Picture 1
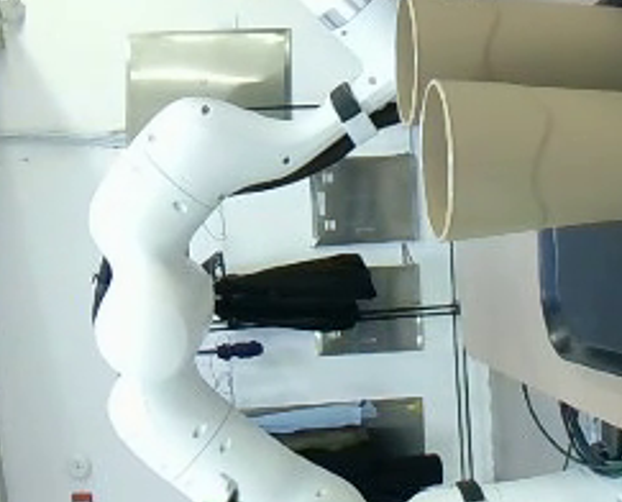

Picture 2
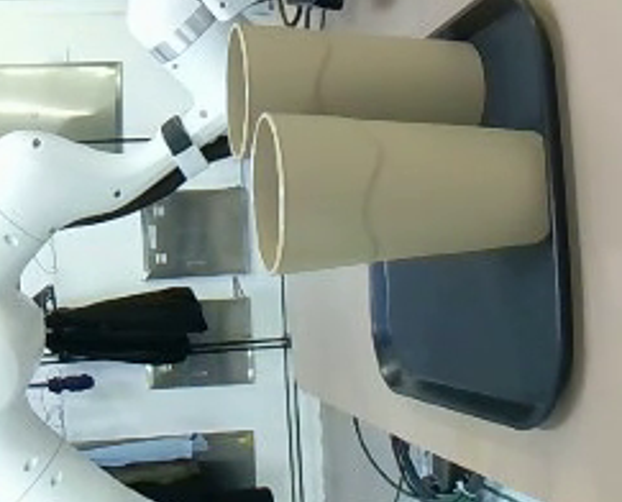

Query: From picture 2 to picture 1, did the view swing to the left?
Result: yes
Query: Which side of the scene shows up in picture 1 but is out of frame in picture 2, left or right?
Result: left
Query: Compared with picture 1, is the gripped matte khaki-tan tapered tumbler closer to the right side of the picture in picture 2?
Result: no
